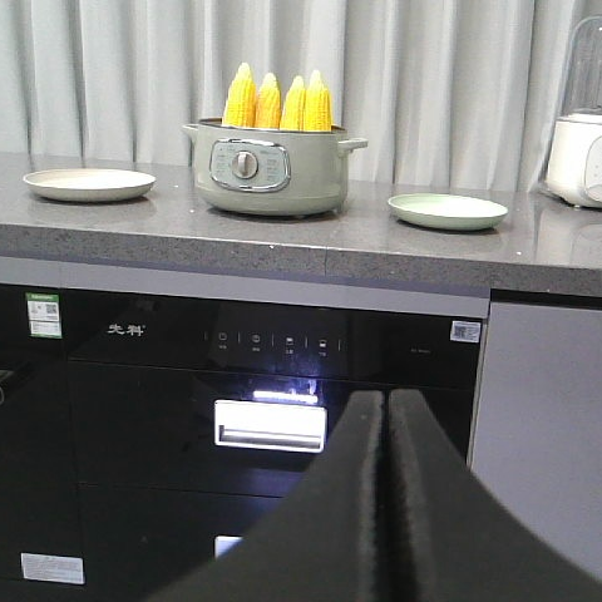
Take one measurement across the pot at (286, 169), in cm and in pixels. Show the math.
Physical size ≈ 24.0 cm
Opposite edges: (193, 163), (348, 174)
Size in the image = √((348 - 193)² + (174 - 163)²) = 155 px
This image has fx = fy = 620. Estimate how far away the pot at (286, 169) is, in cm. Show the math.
Distance from the camera = focal length × physical size / size in the image = 620 × 24.0 / 155 = 96.0 cm
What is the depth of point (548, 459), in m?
0.94
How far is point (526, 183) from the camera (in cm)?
142.5
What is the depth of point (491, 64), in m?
1.35
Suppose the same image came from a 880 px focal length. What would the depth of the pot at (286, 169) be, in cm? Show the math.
Distance from the camera = focal length × physical size / size in the image = 880 × 24.0 / 155 = 136.3 cm
